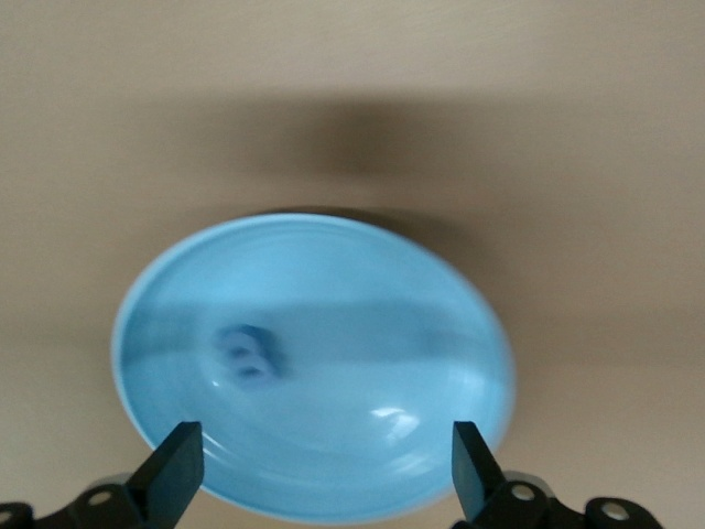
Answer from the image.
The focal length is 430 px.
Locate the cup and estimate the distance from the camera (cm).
I can't see the cup here.

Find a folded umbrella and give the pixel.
I can't see the folded umbrella here.

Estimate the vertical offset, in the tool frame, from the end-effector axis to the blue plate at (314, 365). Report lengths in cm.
Just 0.4cm up.

